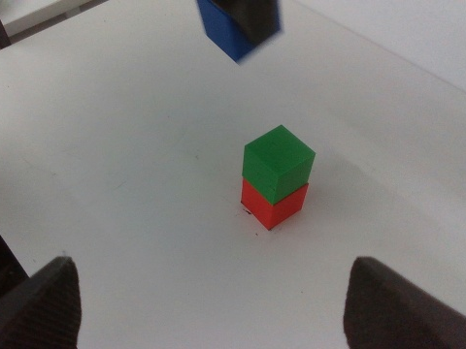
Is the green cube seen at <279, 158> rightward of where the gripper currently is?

yes

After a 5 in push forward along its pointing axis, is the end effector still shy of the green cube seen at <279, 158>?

yes

